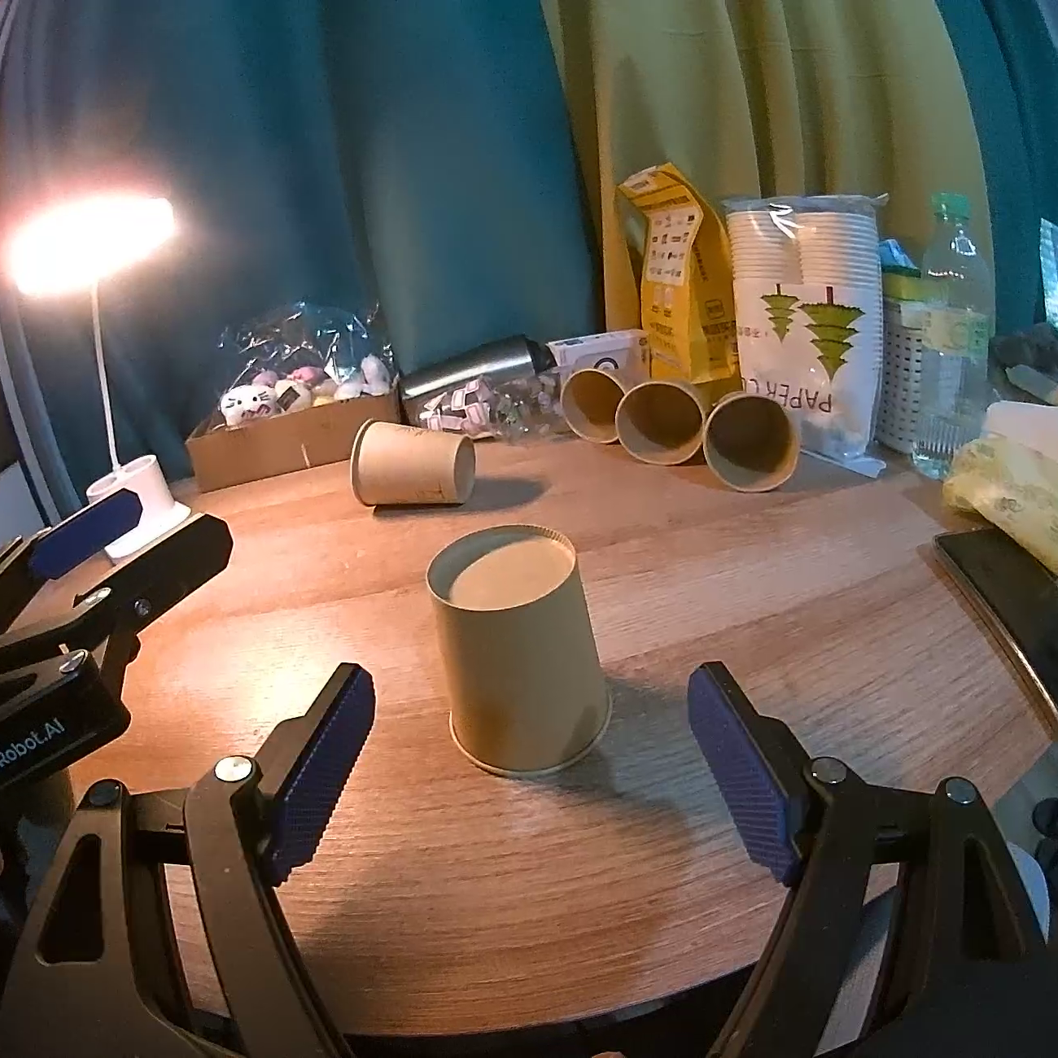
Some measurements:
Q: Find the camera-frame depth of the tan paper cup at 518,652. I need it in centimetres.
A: Maybe 15.4 centimetres.
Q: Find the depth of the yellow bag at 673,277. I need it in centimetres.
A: Maybe 43.9 centimetres.
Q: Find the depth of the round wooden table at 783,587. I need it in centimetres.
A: Maybe 25.0 centimetres.
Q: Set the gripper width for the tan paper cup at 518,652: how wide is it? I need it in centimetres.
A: Approximately 5.2 centimetres.
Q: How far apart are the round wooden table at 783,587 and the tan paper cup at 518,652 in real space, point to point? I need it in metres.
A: My estimate is 0.172 metres.
